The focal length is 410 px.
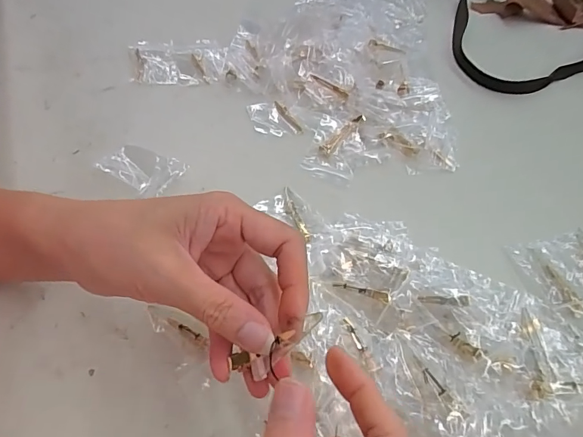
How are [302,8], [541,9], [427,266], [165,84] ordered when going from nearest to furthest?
[427,266], [165,84], [302,8], [541,9]

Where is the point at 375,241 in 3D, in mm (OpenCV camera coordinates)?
(64, 17, 315)

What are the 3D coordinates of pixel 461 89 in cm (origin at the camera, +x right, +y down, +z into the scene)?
(18.6, -14.2, 44.9)

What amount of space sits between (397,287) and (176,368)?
15.9 centimetres

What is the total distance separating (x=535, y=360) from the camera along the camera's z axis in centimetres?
27.1

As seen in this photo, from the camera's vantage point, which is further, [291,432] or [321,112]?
[321,112]

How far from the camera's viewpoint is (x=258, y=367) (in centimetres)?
20.3

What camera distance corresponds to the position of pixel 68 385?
0.849 ft

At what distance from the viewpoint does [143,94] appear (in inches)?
16.40

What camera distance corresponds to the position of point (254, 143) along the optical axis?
0.39 metres

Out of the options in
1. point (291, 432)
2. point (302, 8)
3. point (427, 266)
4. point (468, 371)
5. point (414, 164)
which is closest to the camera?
point (291, 432)

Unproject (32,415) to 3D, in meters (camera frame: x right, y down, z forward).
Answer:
(-0.156, 0.119, 0.248)

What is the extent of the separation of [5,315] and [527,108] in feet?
1.69

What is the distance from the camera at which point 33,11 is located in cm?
48.1

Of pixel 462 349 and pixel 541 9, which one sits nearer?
pixel 462 349

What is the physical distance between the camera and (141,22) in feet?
1.86

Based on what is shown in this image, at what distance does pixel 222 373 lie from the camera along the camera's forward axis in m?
0.21

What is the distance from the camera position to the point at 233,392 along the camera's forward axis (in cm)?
26.0

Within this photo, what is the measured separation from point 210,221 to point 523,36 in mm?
492

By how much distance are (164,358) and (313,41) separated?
1.097ft

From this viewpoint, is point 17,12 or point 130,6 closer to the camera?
point 17,12

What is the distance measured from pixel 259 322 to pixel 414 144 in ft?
0.82

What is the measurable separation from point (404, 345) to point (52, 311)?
237 mm
